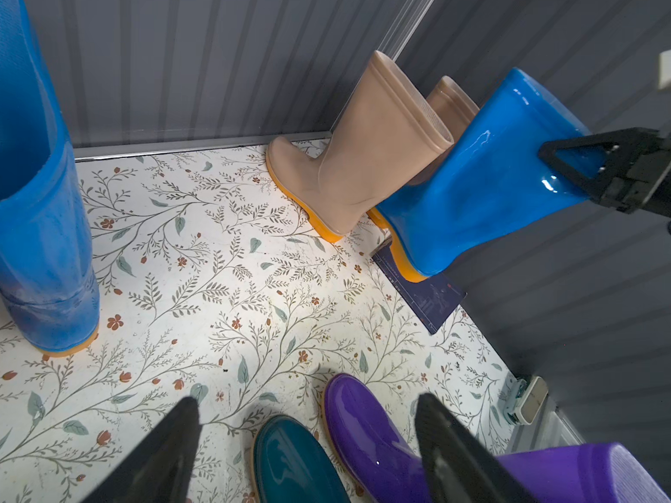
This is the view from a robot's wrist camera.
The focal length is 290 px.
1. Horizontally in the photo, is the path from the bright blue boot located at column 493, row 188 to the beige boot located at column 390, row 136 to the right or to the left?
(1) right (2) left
2
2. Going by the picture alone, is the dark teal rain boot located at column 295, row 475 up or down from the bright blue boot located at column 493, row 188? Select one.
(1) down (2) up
1
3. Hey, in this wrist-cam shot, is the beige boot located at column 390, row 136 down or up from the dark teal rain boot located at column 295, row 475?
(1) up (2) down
1
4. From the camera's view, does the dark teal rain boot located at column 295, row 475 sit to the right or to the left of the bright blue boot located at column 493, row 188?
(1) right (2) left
2
